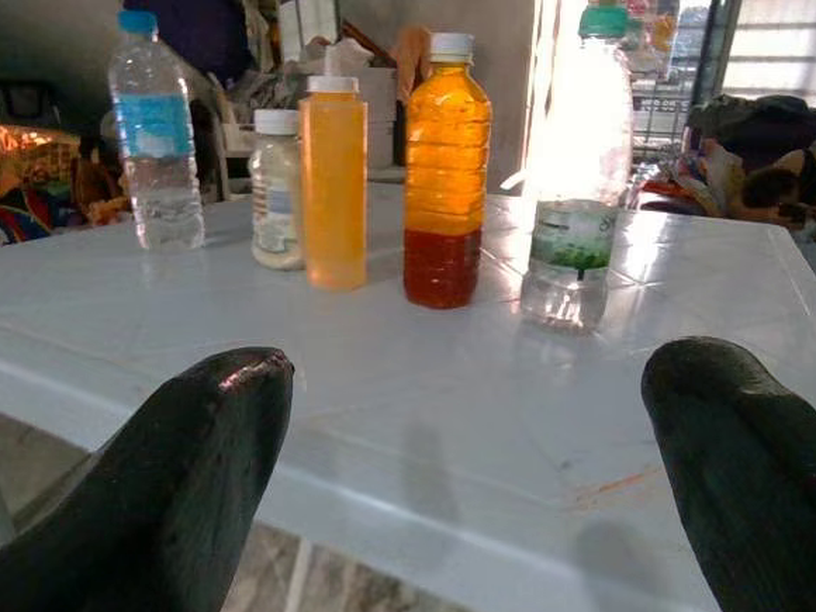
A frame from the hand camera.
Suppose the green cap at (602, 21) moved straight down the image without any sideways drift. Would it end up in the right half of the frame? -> Yes.
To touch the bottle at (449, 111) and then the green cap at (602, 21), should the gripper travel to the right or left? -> Right.
